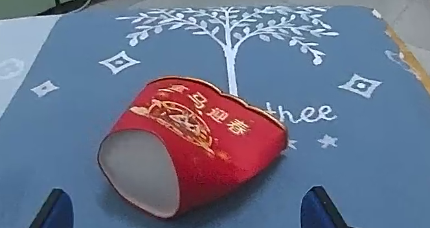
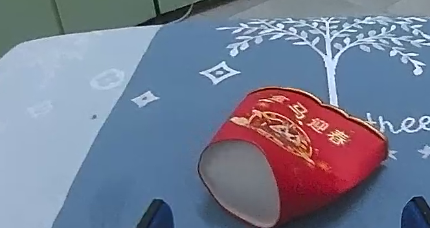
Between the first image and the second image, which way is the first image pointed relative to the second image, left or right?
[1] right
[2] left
[1] right
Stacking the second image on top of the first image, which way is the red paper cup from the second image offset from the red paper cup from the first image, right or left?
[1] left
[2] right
[2] right
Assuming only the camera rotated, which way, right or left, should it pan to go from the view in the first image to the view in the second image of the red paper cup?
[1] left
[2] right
[1] left
